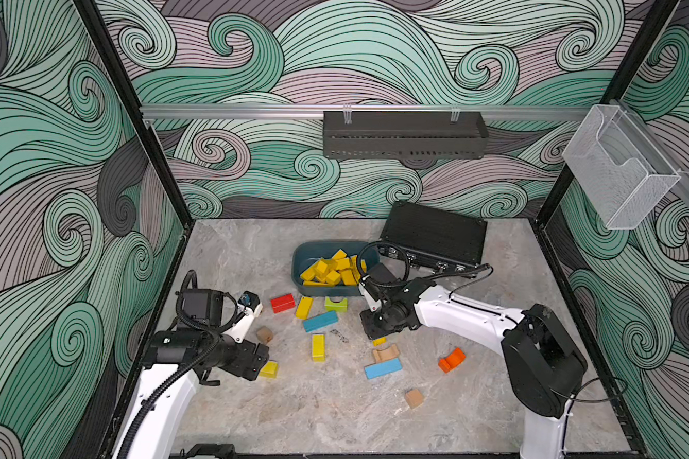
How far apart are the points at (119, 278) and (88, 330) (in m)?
0.15
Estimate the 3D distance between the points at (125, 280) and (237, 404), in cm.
42.6
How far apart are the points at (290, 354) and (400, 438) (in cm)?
32.5
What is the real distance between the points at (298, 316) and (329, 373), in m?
0.18
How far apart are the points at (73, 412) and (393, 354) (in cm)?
69.2
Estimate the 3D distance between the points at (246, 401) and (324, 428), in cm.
19.2
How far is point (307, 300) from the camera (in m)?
1.03
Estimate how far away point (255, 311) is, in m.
0.73
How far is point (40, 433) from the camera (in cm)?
68.1
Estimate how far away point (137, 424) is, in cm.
44.3
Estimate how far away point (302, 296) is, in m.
1.03
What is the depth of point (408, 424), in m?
0.83
